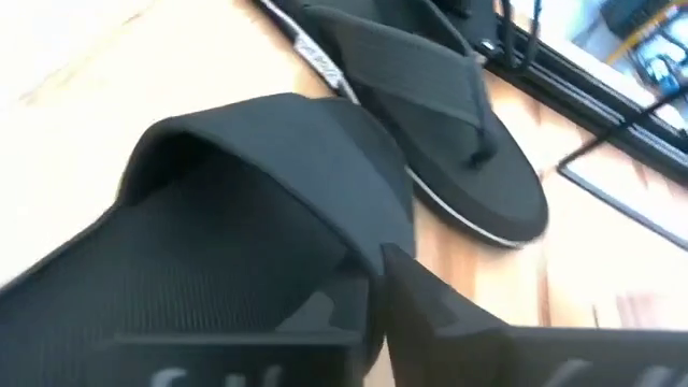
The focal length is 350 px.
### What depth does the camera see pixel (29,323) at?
10.6 centimeters

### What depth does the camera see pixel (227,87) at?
19.3 centimeters

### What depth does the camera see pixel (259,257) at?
13.8 centimeters

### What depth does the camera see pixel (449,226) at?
20.4 centimeters

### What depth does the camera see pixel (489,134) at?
19.4 centimeters

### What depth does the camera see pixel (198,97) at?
18.2 centimeters

